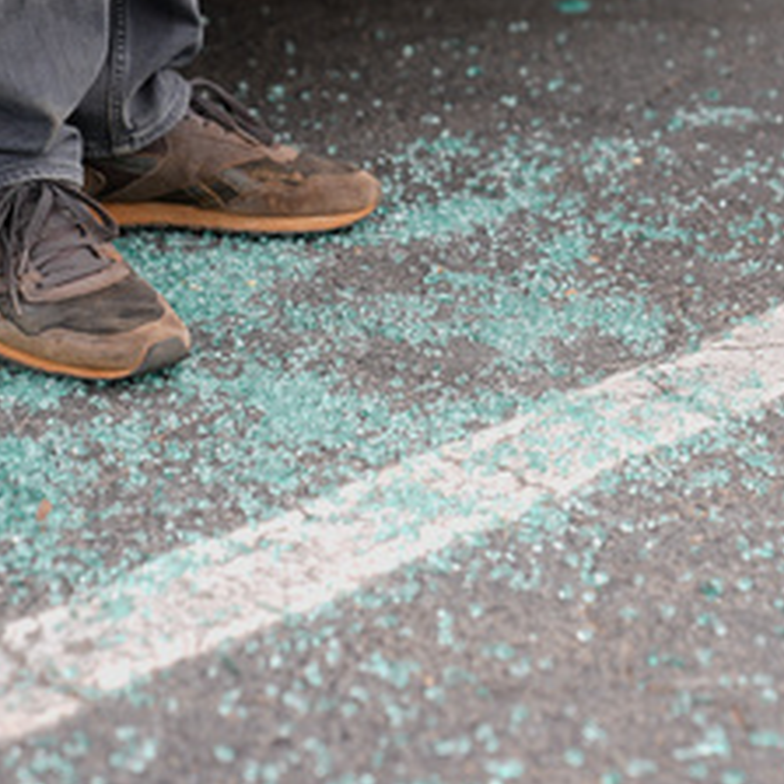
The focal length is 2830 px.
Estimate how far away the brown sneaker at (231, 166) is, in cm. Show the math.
Edges: (84, 168), (380, 185)
Actual span across the view ≈ 26.3 cm
Span in pixels = √((380 - 84)² + (185 - 168)²) = 296 px
Depth = focal length × actual span / span in pixels = 2830 × 26.3 / 296 = 251.4 cm
